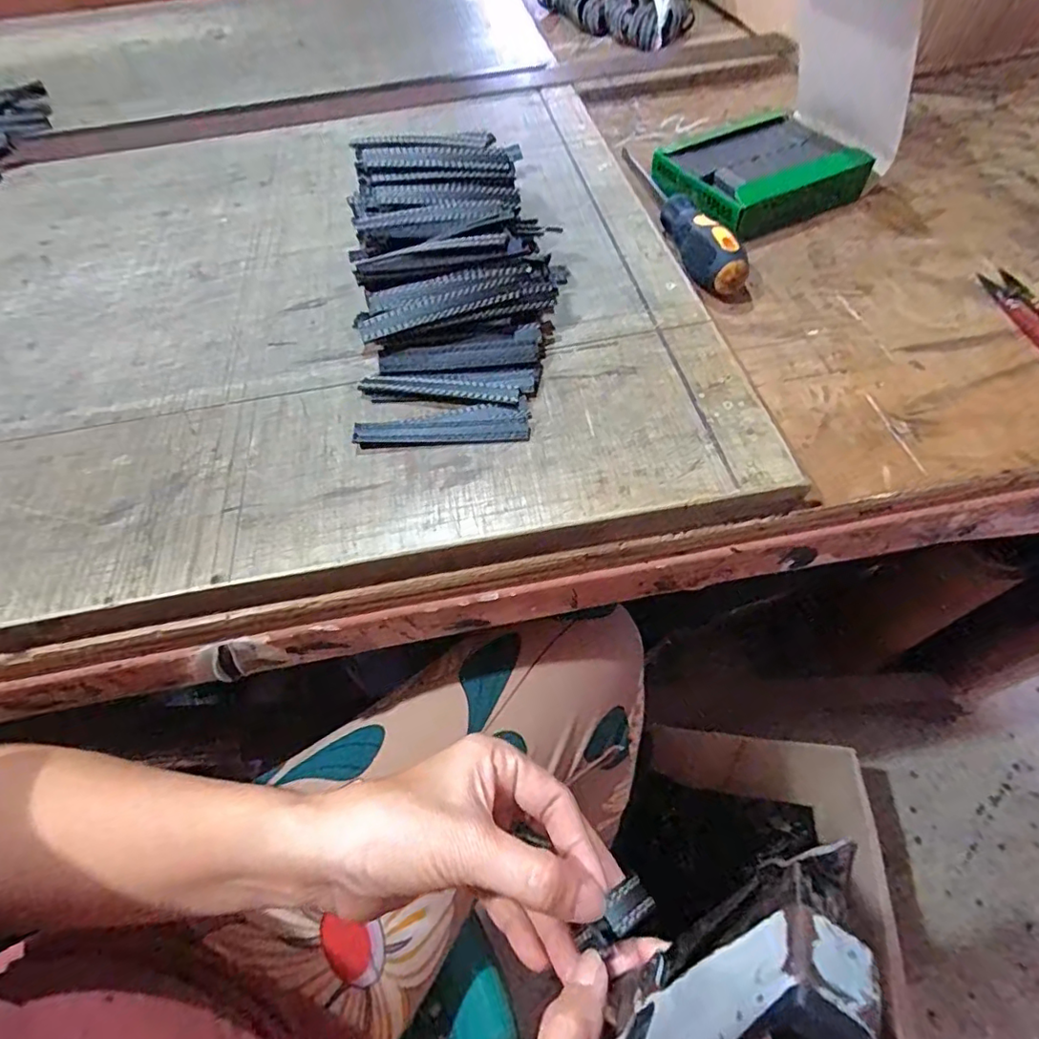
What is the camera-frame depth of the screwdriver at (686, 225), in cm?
40.5
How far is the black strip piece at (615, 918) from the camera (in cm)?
21.7
